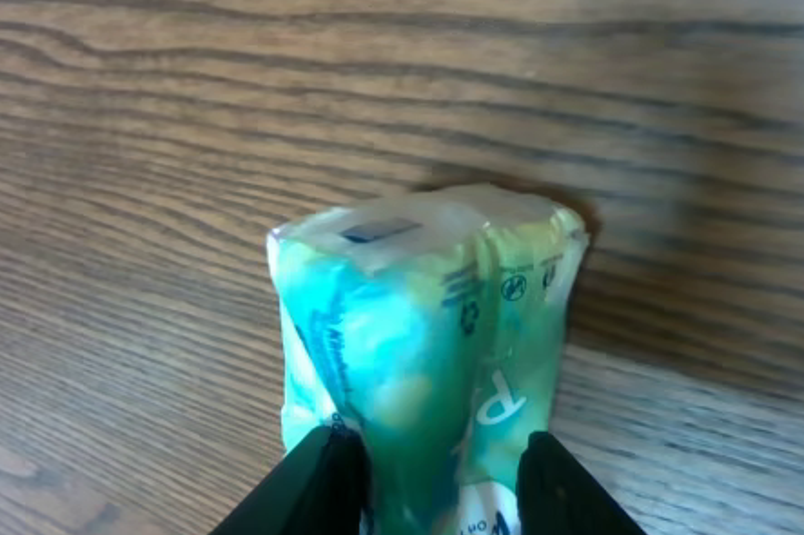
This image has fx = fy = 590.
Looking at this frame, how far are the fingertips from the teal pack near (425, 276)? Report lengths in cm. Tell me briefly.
From the end effector fingertips to the teal pack near (425, 276) it is 3.5 cm.

